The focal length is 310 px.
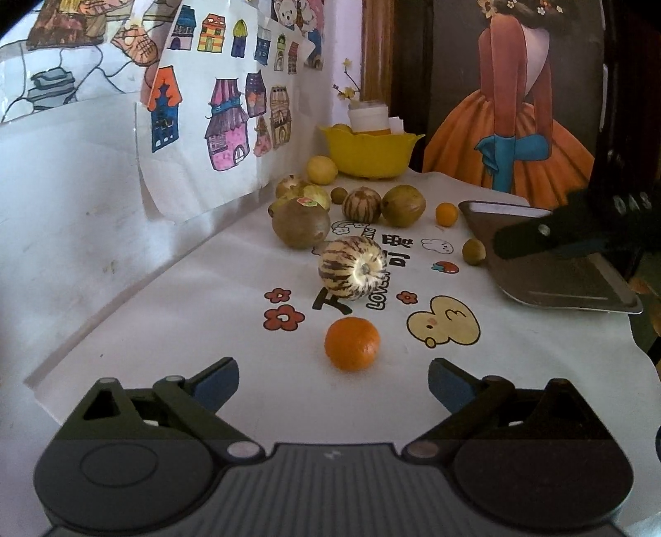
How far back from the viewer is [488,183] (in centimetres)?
85.6

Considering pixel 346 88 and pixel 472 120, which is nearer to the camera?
pixel 346 88

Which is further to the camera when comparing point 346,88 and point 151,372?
point 346,88

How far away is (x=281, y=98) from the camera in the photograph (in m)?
0.412

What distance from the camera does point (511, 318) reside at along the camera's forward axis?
237mm

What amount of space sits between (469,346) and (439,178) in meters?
0.552

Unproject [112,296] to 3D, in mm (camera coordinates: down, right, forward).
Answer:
(9, -189, 212)

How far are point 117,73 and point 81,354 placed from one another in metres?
0.218

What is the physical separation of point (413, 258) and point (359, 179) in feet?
1.097

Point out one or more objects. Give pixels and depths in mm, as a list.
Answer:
- orange [351,343]: 176 mm
- tabletop [165,330]: 202 mm

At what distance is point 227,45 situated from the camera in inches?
9.78

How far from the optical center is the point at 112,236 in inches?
7.98

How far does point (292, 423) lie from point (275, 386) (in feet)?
0.092

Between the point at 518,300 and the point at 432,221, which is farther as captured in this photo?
the point at 432,221

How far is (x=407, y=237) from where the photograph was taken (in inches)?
14.53

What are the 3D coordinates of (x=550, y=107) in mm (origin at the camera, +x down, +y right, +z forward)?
(-555, 674, 649)

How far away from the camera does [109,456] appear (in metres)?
0.043

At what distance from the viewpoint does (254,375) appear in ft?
0.590
